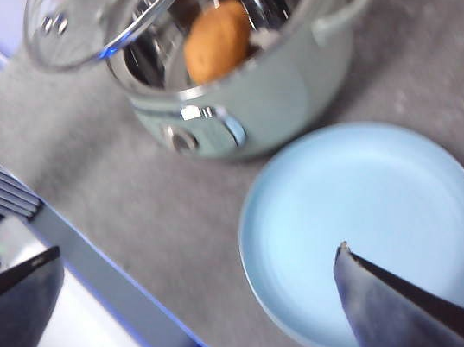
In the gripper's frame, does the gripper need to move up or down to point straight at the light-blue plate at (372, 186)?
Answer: Down
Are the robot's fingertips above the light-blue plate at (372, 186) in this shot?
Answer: No
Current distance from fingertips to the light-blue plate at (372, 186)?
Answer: Approximately 278 millimeters
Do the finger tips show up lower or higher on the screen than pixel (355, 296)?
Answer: Higher
